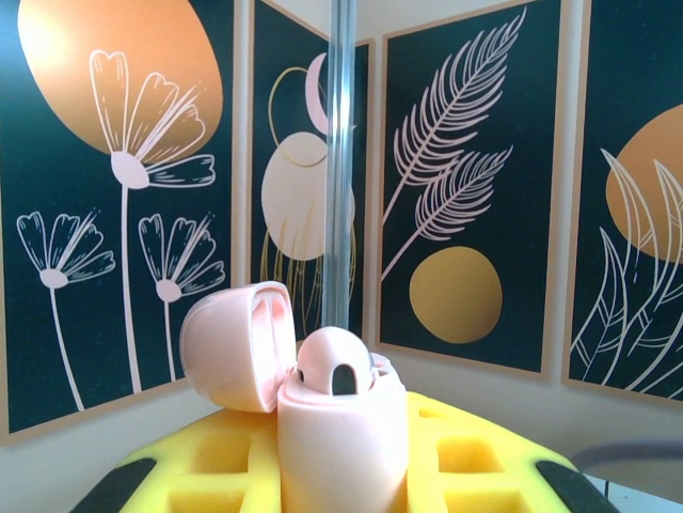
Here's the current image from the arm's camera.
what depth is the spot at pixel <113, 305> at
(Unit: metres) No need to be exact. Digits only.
0.54
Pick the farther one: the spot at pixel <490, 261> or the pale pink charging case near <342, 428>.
spot at pixel <490, 261>
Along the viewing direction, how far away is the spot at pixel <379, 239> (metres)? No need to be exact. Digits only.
0.87
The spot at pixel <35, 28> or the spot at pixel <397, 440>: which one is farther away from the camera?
spot at pixel <35, 28>
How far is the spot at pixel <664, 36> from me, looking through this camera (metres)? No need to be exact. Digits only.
0.59
